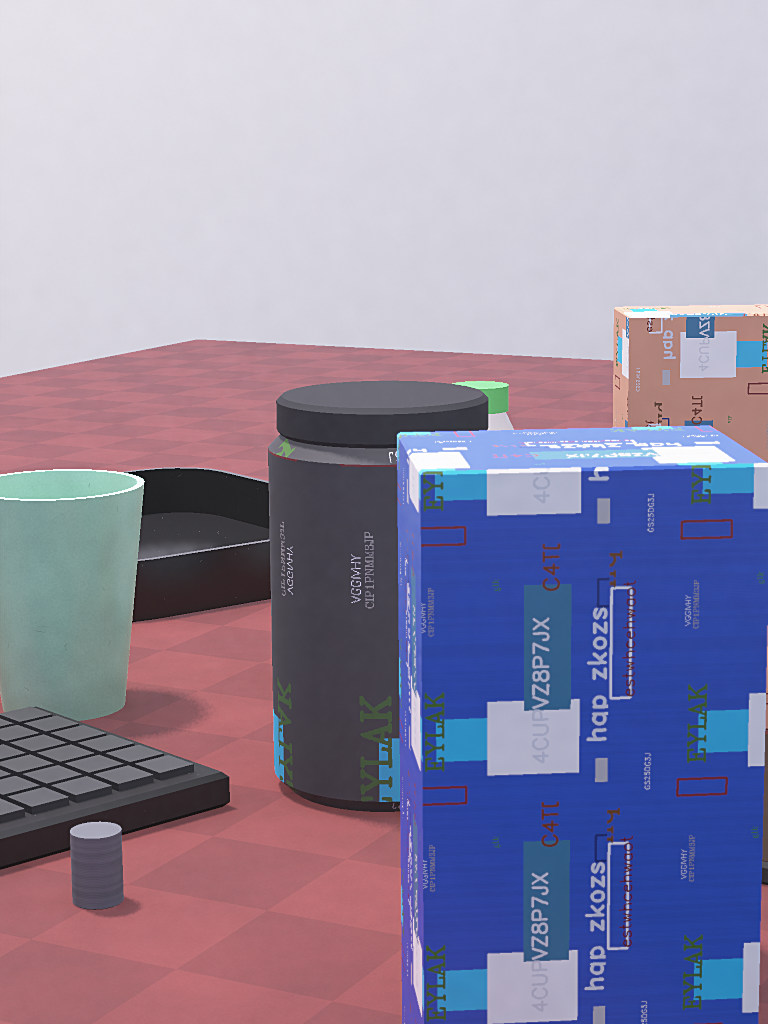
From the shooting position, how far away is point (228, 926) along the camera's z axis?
2.368 ft

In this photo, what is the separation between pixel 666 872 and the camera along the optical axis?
567 mm

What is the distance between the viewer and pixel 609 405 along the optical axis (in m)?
1.887

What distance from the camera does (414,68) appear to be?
12.971ft

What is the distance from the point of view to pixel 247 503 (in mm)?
1373

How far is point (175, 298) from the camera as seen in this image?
12.595 ft

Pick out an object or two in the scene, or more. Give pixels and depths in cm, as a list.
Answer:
- cup [67,589]: 94.0 cm

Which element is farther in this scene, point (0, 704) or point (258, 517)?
point (258, 517)

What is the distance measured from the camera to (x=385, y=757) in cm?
82.4

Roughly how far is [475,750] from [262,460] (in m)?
1.080

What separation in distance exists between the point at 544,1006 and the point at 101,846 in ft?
0.697

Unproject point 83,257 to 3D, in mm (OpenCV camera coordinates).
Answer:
(-511, -433, 3758)

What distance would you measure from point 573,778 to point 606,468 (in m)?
0.080

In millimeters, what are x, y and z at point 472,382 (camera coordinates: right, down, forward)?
(46, -67, 1138)

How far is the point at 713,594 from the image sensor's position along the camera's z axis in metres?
0.554

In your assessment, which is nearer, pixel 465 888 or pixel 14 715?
pixel 465 888

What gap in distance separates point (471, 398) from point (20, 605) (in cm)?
23.6

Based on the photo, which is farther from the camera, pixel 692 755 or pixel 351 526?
pixel 351 526
